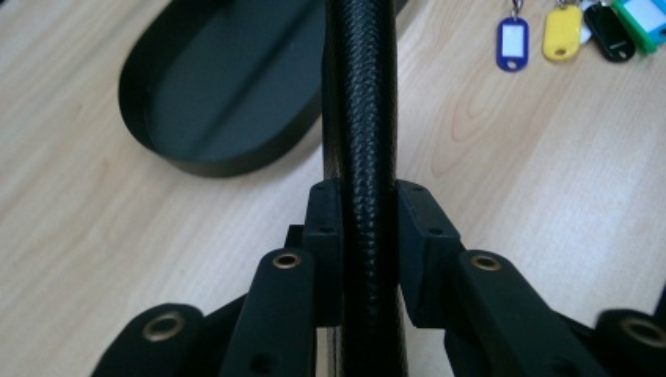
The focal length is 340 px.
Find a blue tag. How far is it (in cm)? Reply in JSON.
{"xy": [512, 29], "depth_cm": 25.4}
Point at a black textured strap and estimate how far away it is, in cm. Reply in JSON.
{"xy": [358, 55], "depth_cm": 10.0}
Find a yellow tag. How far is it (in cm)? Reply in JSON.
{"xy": [564, 18], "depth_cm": 24.7}
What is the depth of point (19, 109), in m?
0.30
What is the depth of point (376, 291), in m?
0.09
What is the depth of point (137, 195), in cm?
25.5
